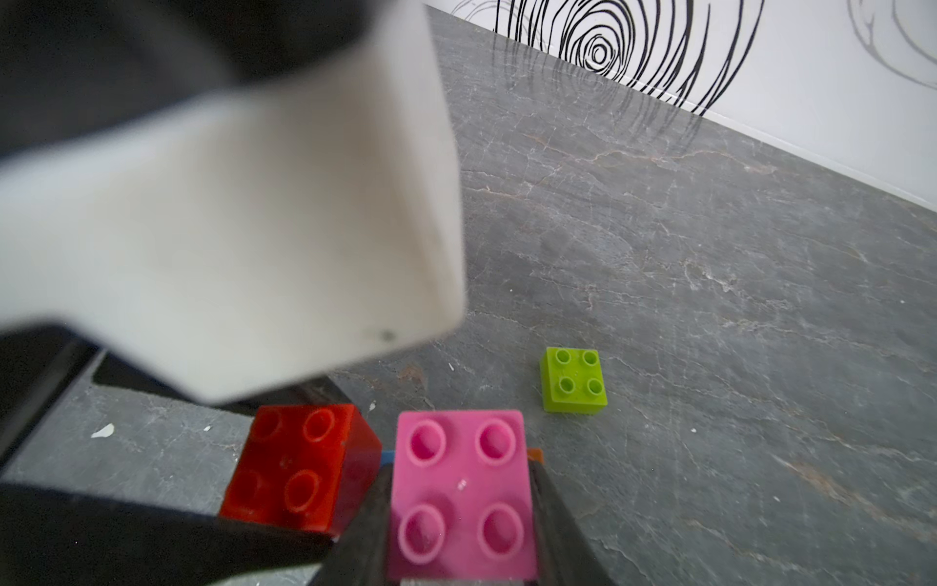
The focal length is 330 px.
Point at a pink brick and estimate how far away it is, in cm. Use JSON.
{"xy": [460, 495], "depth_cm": 7.3}
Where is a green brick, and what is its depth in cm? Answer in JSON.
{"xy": [571, 379], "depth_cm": 18.6}
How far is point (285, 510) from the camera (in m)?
0.086
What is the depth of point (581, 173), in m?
0.321
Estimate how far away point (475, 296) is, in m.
0.242
